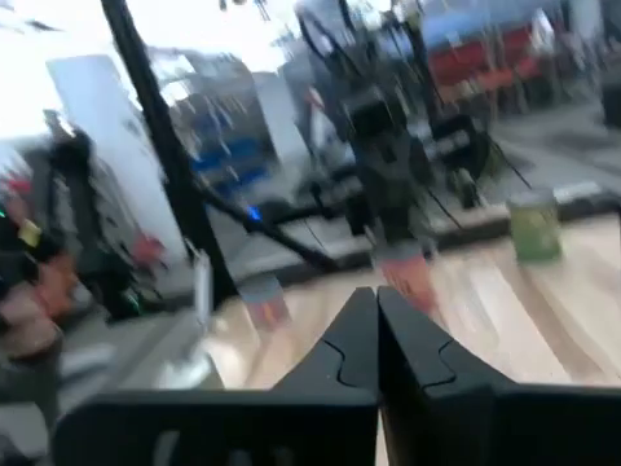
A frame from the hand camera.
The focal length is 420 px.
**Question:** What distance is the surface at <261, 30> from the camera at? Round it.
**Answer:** 349 centimetres

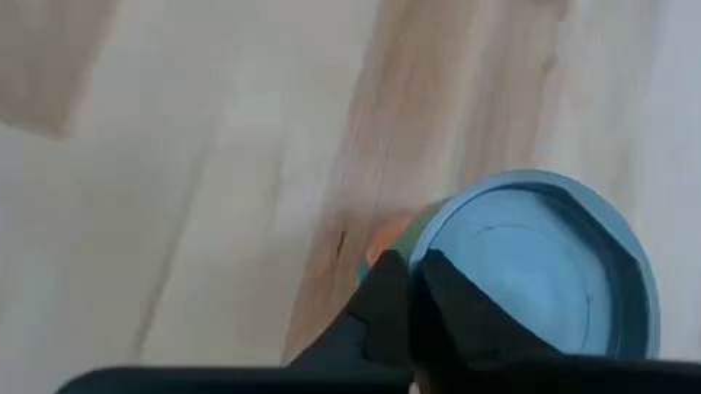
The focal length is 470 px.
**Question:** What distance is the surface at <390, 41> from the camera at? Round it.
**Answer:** 18 centimetres

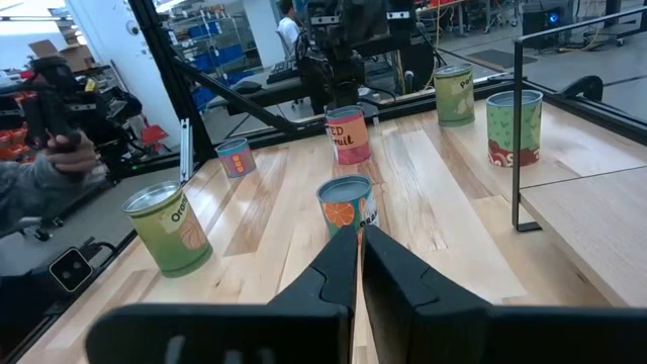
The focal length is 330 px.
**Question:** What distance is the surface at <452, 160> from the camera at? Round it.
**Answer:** 49 centimetres

